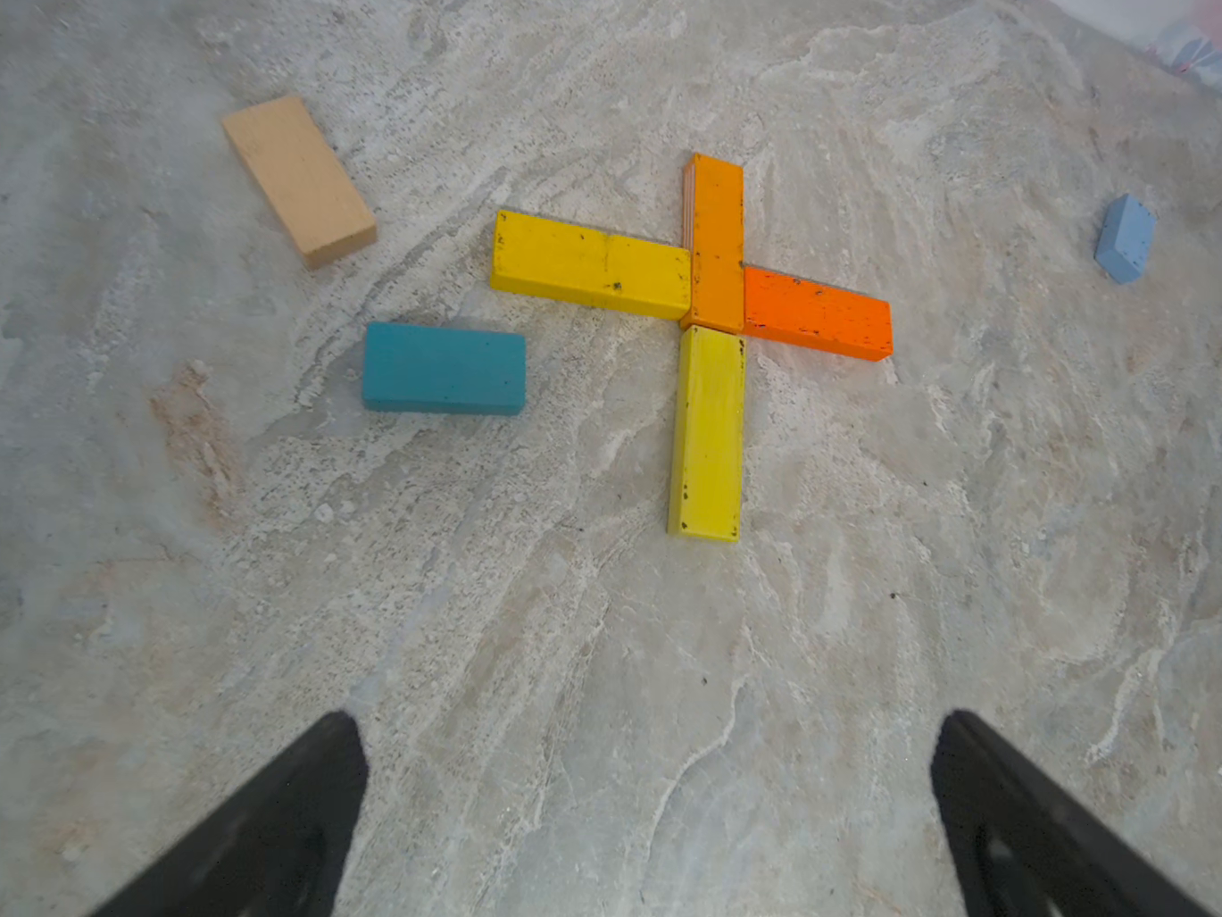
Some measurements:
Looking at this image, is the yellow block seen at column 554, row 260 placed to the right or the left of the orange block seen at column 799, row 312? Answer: Left.
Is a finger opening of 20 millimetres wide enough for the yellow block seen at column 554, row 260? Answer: Nope.
